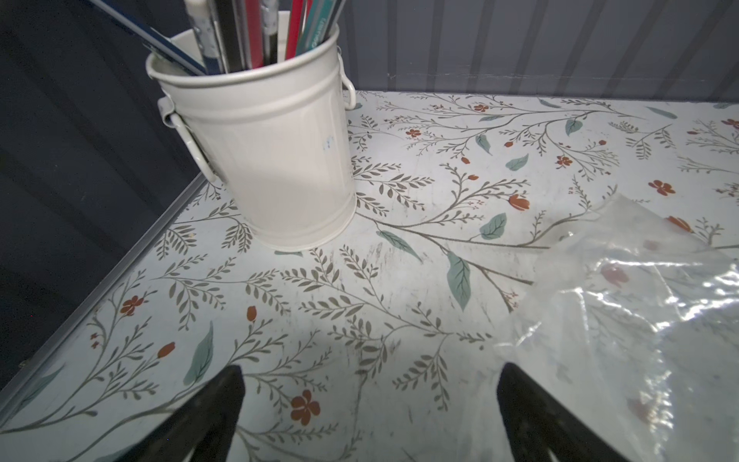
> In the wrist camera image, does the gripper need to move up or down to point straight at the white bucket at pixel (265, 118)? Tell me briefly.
Camera frame says up.
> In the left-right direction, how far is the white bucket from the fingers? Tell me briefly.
Estimate: 4.8 centimeters to the left.
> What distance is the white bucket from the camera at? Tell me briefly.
12.1 centimeters.
